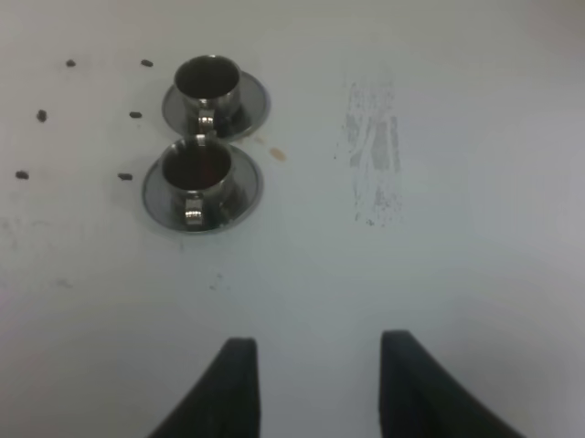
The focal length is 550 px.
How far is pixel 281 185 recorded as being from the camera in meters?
0.442

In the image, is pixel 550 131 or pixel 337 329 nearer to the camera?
pixel 337 329

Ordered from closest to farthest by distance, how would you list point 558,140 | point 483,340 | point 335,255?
1. point 483,340
2. point 335,255
3. point 558,140

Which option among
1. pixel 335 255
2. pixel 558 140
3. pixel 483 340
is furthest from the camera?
pixel 558 140

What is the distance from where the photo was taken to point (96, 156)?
1.516 feet

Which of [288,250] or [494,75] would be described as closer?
[288,250]

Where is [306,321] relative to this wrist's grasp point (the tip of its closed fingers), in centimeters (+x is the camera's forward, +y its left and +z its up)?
(25.2, -0.6, -3.6)

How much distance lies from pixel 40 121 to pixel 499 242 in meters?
0.391

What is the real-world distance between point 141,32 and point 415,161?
0.299 metres

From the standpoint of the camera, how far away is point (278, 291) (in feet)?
1.267

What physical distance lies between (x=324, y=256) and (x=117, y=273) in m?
0.151

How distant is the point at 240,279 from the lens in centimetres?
39.3

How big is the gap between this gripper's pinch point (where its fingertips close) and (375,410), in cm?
23.9

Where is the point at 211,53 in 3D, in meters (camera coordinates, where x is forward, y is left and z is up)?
(0.533, 0.076, 0.163)

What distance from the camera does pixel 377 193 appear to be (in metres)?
0.432

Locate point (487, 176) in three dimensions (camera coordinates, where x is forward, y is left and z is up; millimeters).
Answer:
(438, -156, 36)

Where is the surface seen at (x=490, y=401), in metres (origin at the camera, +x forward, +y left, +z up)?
(0.340, -0.122, -0.109)

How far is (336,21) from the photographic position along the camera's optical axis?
55.1 centimetres

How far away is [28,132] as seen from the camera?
476mm

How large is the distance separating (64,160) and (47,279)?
111 millimetres

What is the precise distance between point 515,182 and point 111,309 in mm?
316

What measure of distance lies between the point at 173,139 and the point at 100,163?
0.063 metres

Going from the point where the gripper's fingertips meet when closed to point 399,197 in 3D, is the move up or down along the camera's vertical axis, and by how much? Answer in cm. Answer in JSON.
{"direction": "up", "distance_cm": 5.0}

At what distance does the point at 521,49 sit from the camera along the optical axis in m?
0.519

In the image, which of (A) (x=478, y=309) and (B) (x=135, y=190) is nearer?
(A) (x=478, y=309)

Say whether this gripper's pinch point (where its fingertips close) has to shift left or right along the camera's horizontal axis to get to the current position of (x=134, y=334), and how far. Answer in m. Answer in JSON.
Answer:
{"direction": "left", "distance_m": 0.109}

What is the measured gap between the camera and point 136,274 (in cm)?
40.0
